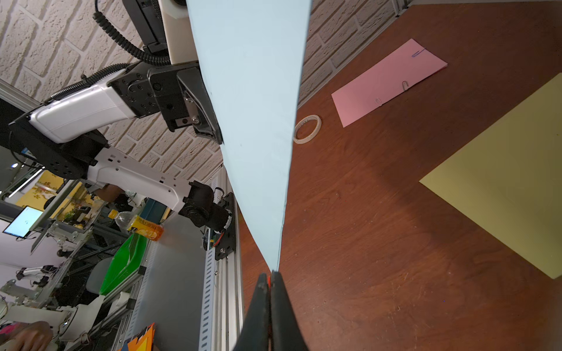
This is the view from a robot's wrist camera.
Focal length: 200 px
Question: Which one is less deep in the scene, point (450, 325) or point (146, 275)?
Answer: point (450, 325)

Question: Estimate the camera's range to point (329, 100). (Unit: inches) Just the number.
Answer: 22.0

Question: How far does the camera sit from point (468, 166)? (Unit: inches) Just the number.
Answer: 10.5

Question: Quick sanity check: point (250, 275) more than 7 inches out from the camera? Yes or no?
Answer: Yes

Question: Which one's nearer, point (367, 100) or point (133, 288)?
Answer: point (367, 100)

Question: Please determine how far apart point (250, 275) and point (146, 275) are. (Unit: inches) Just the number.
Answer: 21.7

